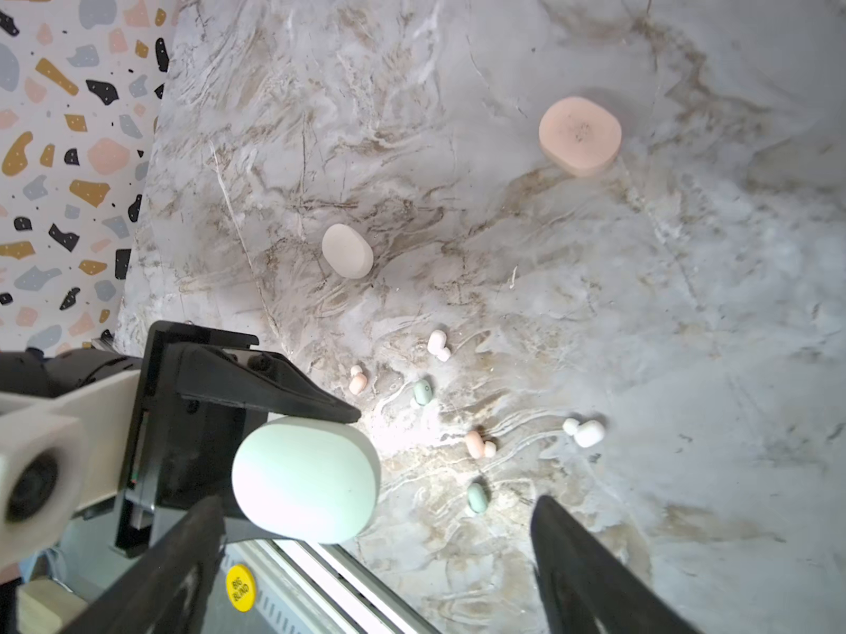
If air were blown at the pink case at pixel column 580, row 133 from the outside inward toward the photo's middle, which way would the pink case at pixel column 580, row 133 be pushed, right or left?
Answer: left
Gust hitting the pink case at pixel column 580, row 133 on its centre-facing side: would it move left or right in the photo?
Answer: right
